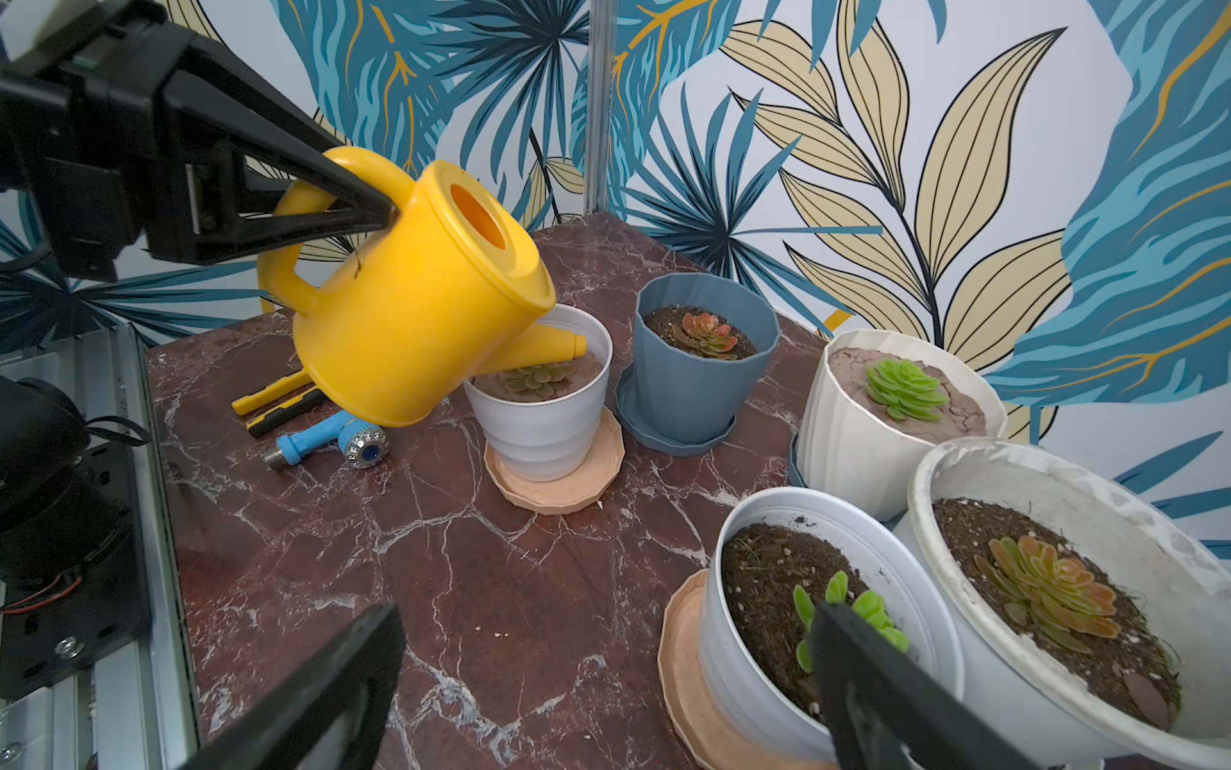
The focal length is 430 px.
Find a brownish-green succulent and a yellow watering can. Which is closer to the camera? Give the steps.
Brownish-green succulent: at (703, 335), depth ≈ 41.0 cm
Yellow watering can: at (425, 311), depth ≈ 21.9 cm
Compare the depths: 21.9 < 41.0
Answer: yellow watering can
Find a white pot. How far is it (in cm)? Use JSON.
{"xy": [750, 701], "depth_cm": 22.2}
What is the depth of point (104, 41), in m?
0.14
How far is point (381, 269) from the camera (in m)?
0.22
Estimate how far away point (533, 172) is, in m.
0.79
